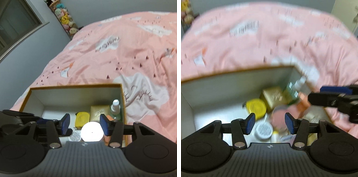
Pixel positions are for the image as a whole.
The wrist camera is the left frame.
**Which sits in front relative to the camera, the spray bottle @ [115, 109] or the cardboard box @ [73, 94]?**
Of the spray bottle @ [115, 109] and the cardboard box @ [73, 94], the lower depth value goes to the spray bottle.

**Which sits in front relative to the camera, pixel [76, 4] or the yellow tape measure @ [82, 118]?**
Of pixel [76, 4] and the yellow tape measure @ [82, 118], the lower depth value goes to the yellow tape measure @ [82, 118].

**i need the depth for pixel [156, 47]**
Along the camera's viewing axis, pixel [156, 47] is 0.370 meters out.

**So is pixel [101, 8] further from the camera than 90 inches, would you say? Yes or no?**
No.

